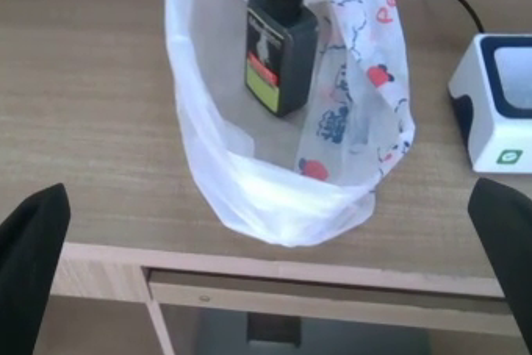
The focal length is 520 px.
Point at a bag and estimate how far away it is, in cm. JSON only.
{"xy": [204, 135], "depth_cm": 35.8}
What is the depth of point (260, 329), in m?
1.11
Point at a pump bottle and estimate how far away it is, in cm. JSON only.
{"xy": [277, 49], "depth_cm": 42.8}
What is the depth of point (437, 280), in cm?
40.9
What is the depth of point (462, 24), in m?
0.57
